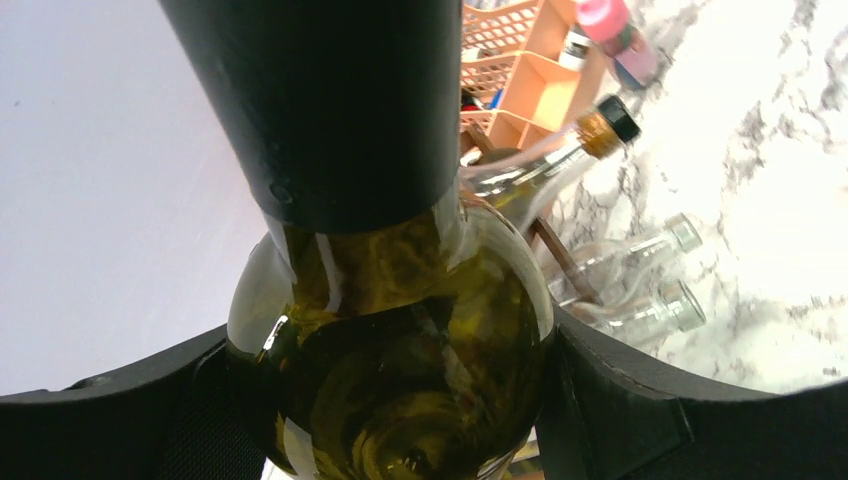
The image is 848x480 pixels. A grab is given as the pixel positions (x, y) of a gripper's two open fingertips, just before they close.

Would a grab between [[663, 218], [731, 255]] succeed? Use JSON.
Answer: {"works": true}

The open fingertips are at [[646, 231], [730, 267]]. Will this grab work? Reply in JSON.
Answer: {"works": true}

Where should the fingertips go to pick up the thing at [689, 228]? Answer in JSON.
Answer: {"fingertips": [[645, 253], [714, 227]]}

